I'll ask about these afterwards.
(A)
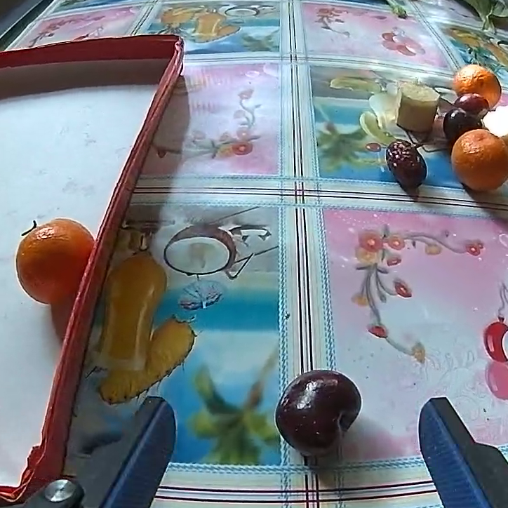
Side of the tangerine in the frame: left.
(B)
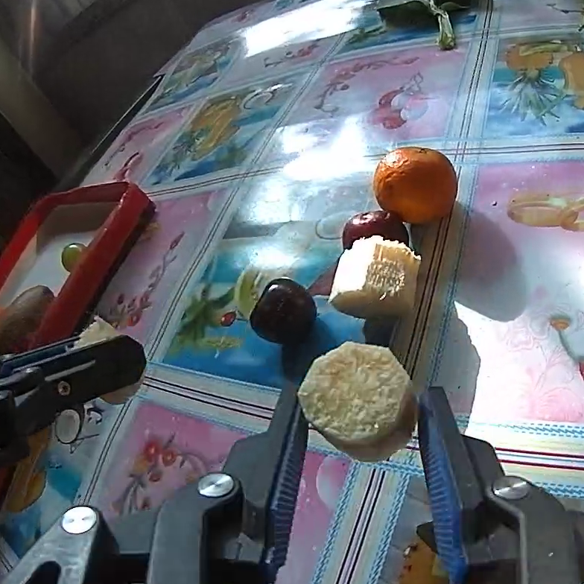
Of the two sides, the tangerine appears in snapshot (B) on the right.
